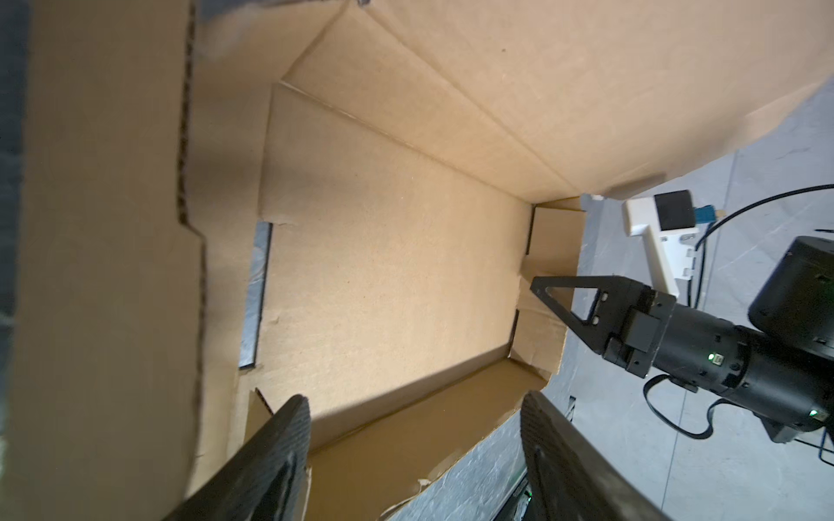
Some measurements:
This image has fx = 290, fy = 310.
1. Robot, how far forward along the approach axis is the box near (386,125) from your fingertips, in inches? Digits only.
3.5
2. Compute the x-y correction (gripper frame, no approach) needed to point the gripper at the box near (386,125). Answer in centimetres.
1.2 left; 7.4 up
